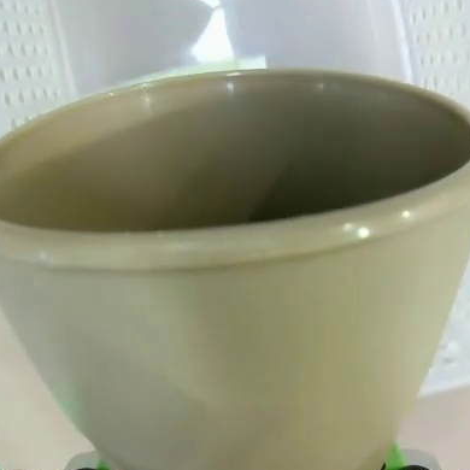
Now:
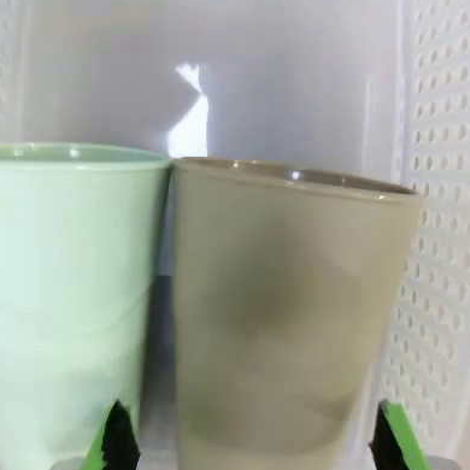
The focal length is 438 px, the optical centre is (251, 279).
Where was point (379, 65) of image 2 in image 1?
out of view
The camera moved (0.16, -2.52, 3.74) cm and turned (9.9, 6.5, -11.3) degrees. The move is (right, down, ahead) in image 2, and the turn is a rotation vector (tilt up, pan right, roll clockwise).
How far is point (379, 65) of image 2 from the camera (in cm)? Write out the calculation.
Same point in image 1: out of view, so can't triangulate
Depth ≈ 19.9 cm
